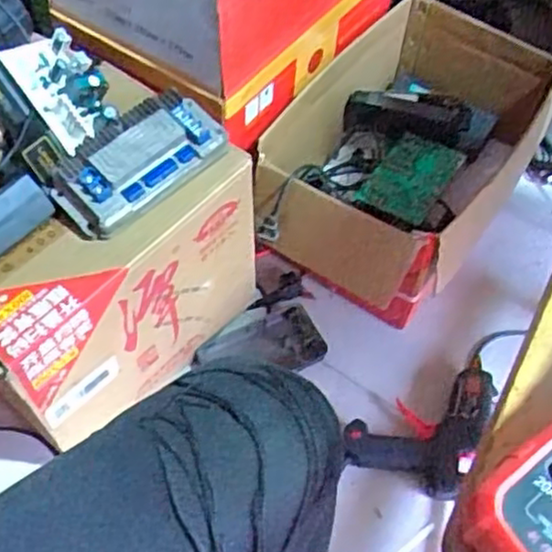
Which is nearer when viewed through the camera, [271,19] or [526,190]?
[271,19]

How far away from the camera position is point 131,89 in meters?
0.76

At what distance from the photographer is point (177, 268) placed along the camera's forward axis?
74.0 cm

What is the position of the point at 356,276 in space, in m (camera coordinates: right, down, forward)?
(0.095, 0.001, 0.857)

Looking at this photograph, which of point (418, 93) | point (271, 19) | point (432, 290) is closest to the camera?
point (271, 19)

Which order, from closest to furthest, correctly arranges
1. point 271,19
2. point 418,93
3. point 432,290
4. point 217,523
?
point 217,523 < point 271,19 < point 432,290 < point 418,93

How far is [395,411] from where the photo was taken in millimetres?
871

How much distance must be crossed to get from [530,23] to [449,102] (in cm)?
32.8

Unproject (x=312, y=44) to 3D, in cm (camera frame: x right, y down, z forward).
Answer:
(4.6, -29.2, 89.6)

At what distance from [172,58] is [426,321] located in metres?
0.51

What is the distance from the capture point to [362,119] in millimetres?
1032

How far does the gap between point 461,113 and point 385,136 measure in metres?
0.11

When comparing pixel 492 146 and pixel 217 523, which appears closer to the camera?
pixel 217 523

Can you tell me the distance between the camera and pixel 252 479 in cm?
38.0

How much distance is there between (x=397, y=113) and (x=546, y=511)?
84.3cm

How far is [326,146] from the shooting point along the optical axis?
1018 mm

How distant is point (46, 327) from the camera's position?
626 millimetres

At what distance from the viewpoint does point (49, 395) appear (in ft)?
2.25

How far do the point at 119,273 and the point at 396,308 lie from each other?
1.355 feet

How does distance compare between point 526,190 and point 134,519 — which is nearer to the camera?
point 134,519

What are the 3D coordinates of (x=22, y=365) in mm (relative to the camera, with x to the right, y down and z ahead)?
(-221, 78, 618)

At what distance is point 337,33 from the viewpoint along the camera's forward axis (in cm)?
93.2

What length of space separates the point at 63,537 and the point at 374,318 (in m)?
0.69
